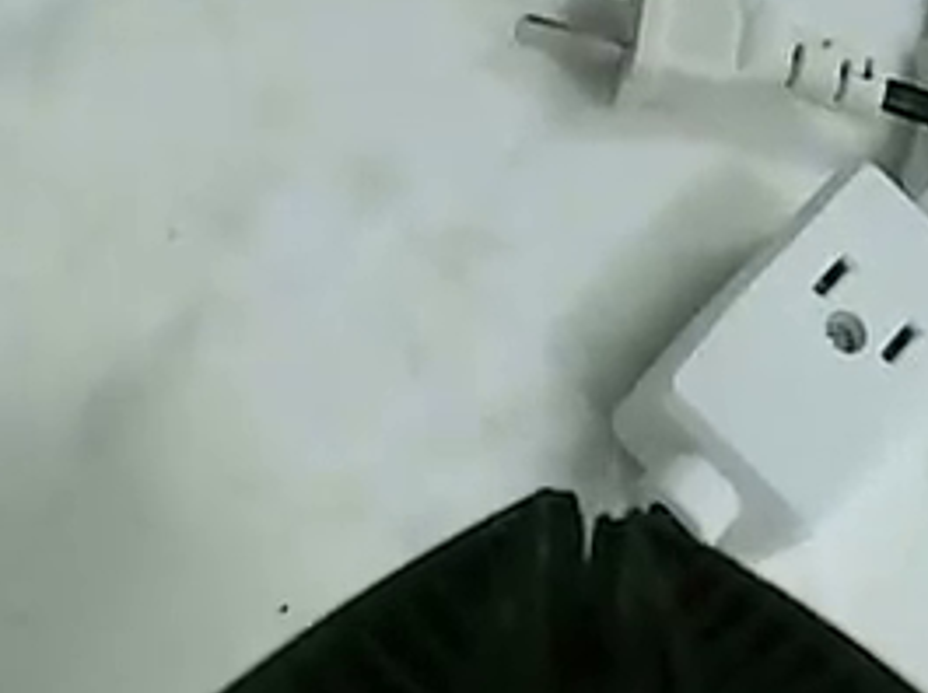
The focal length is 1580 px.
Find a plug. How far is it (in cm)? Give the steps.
Position in the image: (845, 337)
Edges: (722, 291), (891, 454)
Apparent size = sqrt((891 - 722)**2 + (454 - 291)**2) = 235 px
Actual size ~ 2.8 cm
Depth = focal length * actual size / apparent size = 1580 * 2.8 / 235 = 18.8 cm
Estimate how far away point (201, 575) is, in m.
0.173
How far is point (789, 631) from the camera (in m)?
0.117
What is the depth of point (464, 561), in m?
0.127
